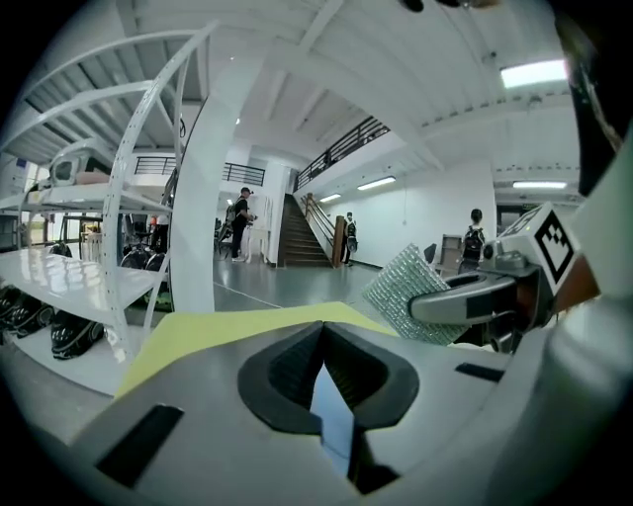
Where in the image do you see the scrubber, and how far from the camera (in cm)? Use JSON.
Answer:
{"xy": [406, 295], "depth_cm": 14.2}

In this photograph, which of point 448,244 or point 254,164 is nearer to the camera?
point 448,244

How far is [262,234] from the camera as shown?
10.693 feet

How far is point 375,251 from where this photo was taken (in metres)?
4.17

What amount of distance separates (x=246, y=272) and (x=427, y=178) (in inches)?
169.35

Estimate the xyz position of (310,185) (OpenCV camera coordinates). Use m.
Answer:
(-0.367, -2.354, 5.068)

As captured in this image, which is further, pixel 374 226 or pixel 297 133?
pixel 297 133

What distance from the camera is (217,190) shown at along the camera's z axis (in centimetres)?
84.1

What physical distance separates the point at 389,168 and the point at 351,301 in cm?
338.9

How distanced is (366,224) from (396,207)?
1081mm

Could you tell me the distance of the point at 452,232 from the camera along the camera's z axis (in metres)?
2.48

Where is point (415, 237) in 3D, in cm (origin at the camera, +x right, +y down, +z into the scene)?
(226.4, -31.8, 318.9)

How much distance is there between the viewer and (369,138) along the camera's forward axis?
3.18 metres

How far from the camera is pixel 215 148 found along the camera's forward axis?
0.71m

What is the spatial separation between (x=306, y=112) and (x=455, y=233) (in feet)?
20.64

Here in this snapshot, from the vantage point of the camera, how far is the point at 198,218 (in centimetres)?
72.7

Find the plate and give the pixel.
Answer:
(335,431)

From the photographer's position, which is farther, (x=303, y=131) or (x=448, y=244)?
(x=303, y=131)

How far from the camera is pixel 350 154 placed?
3.29m
